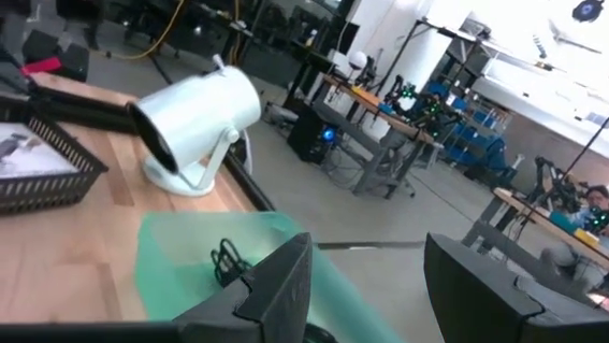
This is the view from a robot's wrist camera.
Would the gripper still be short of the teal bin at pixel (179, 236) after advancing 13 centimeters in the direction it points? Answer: Yep.
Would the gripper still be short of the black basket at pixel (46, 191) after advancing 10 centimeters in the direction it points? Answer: Yep.
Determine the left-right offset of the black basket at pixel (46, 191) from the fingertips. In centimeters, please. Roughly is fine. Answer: Close to 30 centimeters to the left.
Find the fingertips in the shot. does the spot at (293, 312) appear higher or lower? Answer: In the shot, the spot at (293, 312) appears lower than the fingertips.
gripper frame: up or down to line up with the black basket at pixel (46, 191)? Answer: The gripper should go down.
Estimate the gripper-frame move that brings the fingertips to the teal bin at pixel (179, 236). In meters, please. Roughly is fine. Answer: It's 0.18 meters to the left, 0.11 meters down and 0.22 meters forward in the gripper's frame.
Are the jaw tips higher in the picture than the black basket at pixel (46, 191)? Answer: Nope.
